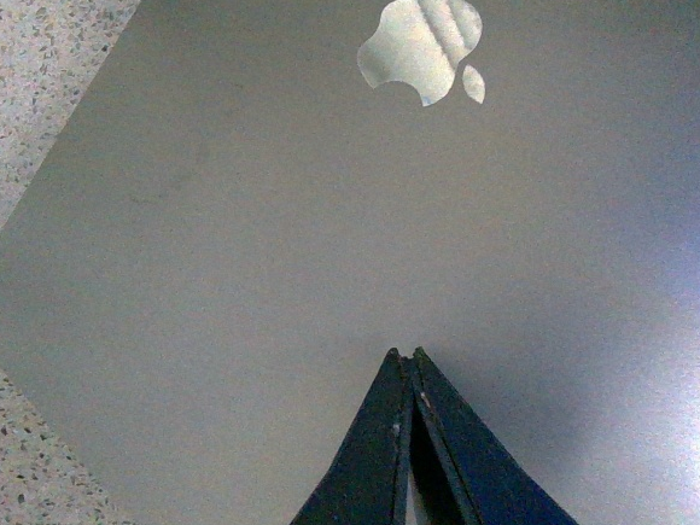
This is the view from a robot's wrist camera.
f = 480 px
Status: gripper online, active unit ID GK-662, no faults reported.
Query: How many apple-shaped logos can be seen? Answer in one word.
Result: One
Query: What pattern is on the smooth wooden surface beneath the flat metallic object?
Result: The surface beneath it isn't wooden; it is a pale, speckled, stone-like surface.
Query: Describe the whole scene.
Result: A flat grey metallic object with a shiny apple logo rests on a pale speckled surface. The dark, pointed tips of a gripper reach in from the bottom edge of the view.
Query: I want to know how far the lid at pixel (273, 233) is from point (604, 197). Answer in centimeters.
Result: 8.2 centimetres
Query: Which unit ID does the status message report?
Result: GK-662
